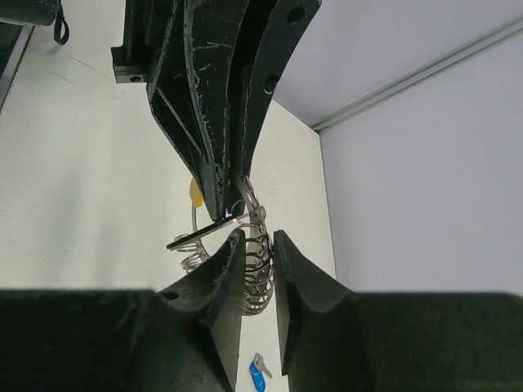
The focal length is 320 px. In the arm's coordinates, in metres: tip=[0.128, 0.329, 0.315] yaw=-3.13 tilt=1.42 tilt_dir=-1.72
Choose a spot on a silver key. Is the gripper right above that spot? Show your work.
Silver key: pixel (258, 359)
Spot straight below the gripper: (51, 301)
Error right in the image ≈ 0.319 m
Error up in the image ≈ -0.055 m
Image right, in the arm's axes = (cos(yaw), sin(yaw)) = (cos(-3.13), sin(-3.13)) = (-1.000, -0.012)
Image up, in the arm's axes = (-sin(yaw), cos(yaw)) = (0.012, -1.000)
Move = error right * image right + error up * image up = 0.319 * (-1.000, -0.012) + (-0.055) * (0.012, -1.000) = (-0.320, 0.051) m
Target = tip + move = (0.128, 0.329) + (-0.320, 0.051) = (-0.192, 0.380) m
Distance to move = sqrt((-0.320)^2 + 0.051^2) = 0.324 m
Lined up (within 0.02 m)? 0.324 >= 0.02, so no
